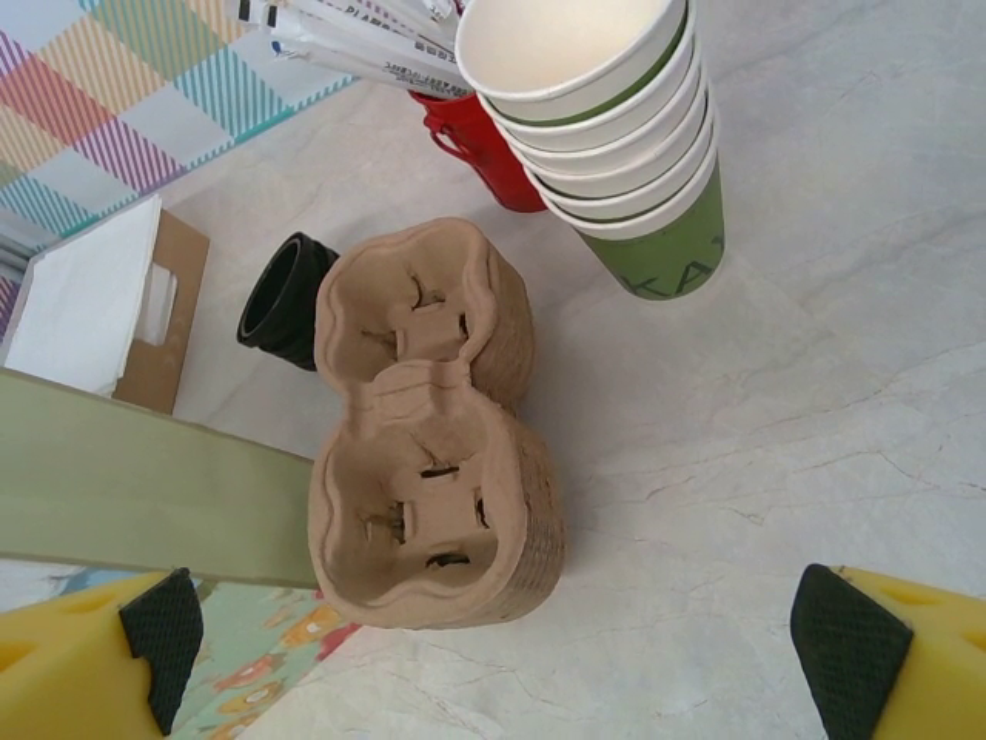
For the takeout coffee cups at x=640, y=170 versus the brown cup carriers at x=424, y=447 in the camera frame, the vertical direction is up.
The brown cup carriers at x=424, y=447, when compared with the takeout coffee cups at x=640, y=170 in the photo, sits on the left.
